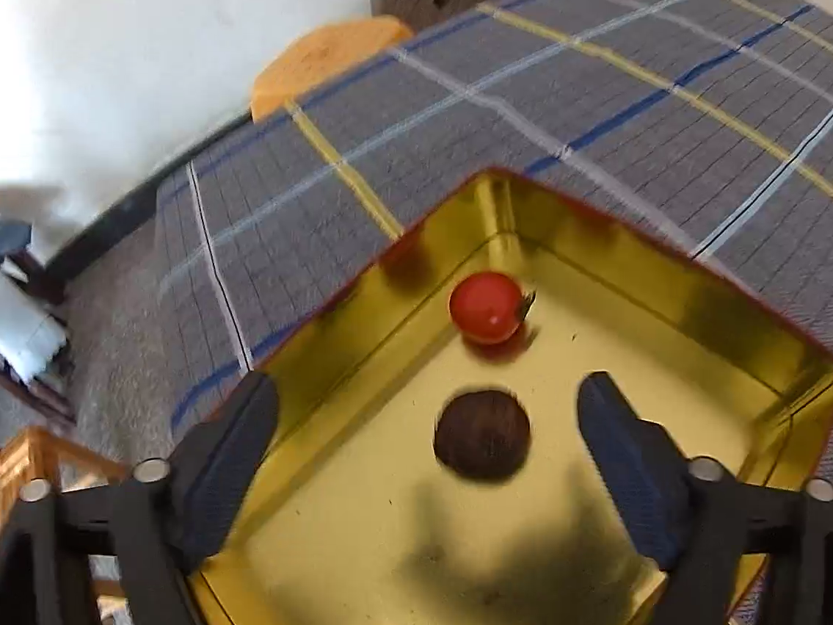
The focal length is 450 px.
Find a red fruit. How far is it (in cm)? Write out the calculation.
Position in the image: (489, 306)
Endpoints: (456, 286), (519, 328)
Apparent size = sqrt((519 - 456)^2 + (328 - 286)^2) = 76 px
Physical size: about 3.1 cm
Distance = focal length * physical size / apparent size = 450 * 3.1 / 76 = 18.4 cm
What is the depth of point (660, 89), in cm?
27.1
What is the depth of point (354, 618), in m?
0.136
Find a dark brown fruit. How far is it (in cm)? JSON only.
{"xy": [485, 432], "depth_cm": 15.3}
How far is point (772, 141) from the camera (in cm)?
21.9
